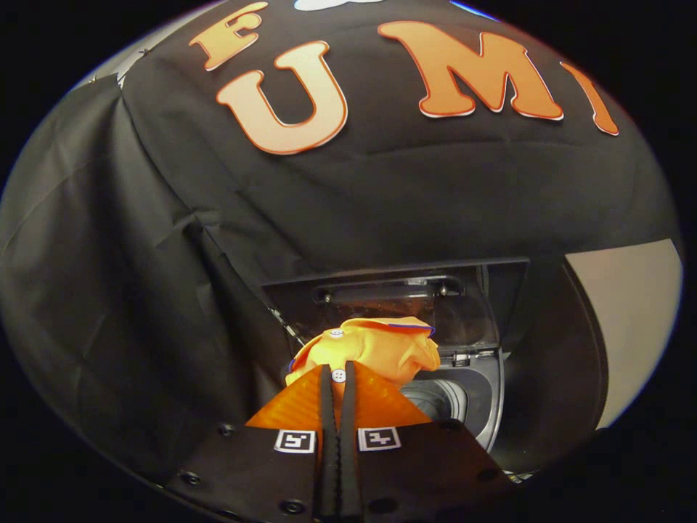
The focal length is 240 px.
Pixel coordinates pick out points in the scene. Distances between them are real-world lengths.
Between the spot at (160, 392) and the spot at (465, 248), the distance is thirty-nine inches.
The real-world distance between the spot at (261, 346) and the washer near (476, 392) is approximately thirty-one inches.
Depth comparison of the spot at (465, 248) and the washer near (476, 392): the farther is the spot at (465, 248).
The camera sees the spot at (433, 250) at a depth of twenty-five inches.
